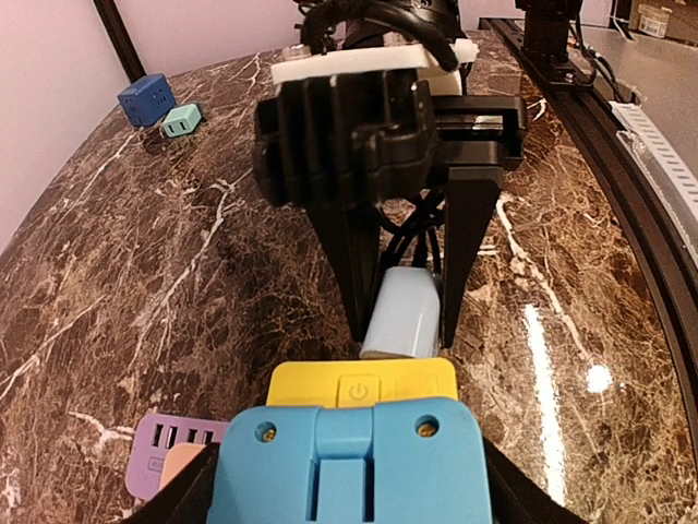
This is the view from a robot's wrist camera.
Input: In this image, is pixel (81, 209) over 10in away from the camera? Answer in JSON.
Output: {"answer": true}
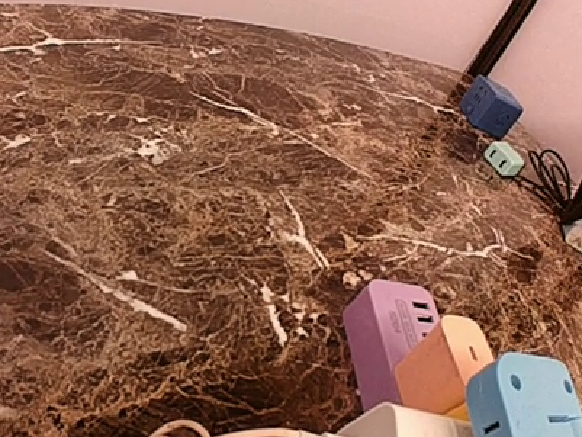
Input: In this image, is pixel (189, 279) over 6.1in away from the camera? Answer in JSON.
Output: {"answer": true}
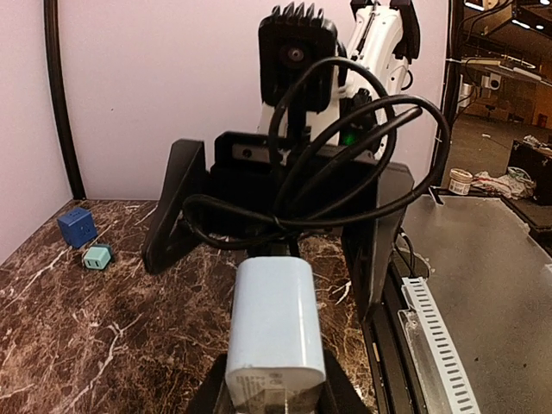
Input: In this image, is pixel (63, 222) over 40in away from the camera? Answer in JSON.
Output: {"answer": false}
